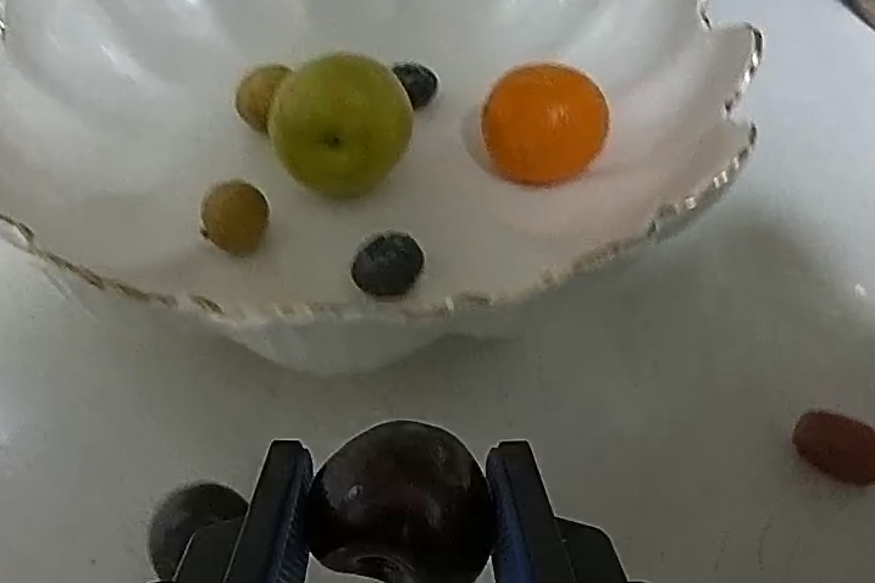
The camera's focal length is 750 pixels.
depth of the round orange fruit at pixel (x=544, y=116)
A rough figure will do.
25 centimetres, roughly.
what depth is the dark plum at pixel (x=403, y=507) at
A rough figure will do.
It's roughly 10 centimetres from the lens.
Width of the green fruit at pixel (x=342, y=111) please. A rough figure will do.
5 centimetres
What gripper opening do I need for the round orange fruit at pixel (x=544, y=116)? A rough figure will do.
4 centimetres wide.
I want the one farther from the camera, the green fruit at pixel (x=342, y=111) or the white scalloped bowl.
The white scalloped bowl is further.
The white scalloped bowl at pixel (x=104, y=122) and the dark plum at pixel (x=403, y=507): distance? A rough figure will do.
Straight line: 23 centimetres.
